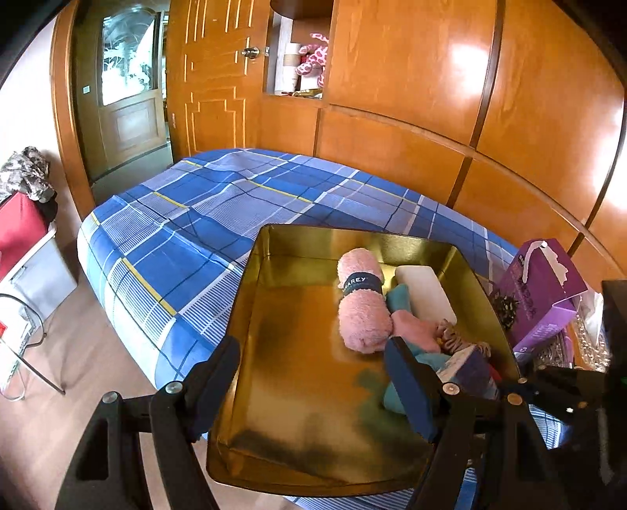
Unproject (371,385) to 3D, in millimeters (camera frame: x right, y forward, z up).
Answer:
(57, 207, -106)

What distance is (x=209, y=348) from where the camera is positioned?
217 millimetres

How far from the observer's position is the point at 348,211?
0.415m

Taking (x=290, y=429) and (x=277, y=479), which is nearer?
(x=277, y=479)

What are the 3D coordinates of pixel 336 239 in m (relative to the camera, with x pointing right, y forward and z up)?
(0.031, 0.304, 0.044)

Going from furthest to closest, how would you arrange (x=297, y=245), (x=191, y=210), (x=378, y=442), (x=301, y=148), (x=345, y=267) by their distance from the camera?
(x=301, y=148)
(x=191, y=210)
(x=297, y=245)
(x=345, y=267)
(x=378, y=442)

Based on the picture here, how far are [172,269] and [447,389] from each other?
0.320 m

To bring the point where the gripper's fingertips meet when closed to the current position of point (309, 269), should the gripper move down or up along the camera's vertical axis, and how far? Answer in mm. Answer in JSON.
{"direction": "up", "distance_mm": 41}

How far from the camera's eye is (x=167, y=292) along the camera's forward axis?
257mm

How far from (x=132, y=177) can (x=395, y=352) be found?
10.416 ft

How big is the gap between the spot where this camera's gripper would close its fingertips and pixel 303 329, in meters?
0.119

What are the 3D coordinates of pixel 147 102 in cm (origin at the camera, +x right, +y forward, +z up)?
(-209.6, 193.9, 218.7)

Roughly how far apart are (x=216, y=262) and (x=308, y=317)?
0.142 m

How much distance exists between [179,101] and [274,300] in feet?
5.507

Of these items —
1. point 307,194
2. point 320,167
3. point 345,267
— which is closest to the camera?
point 345,267

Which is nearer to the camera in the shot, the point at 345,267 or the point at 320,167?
the point at 345,267

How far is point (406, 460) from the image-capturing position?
152 mm

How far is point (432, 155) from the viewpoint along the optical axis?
0.457 metres

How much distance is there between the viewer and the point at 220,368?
0.288 feet

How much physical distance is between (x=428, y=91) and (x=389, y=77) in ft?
0.306

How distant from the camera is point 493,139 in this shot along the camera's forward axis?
34.8cm

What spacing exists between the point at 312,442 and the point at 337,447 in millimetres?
21

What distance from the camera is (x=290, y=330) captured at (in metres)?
0.245

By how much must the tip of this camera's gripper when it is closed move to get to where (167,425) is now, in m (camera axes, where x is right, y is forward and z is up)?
(-0.043, -0.079, -0.011)

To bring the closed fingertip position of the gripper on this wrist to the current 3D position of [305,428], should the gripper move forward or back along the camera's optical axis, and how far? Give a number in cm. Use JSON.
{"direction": "forward", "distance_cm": 4.4}

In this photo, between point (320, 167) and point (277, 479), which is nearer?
point (277, 479)

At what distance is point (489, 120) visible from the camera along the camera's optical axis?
12.85 inches
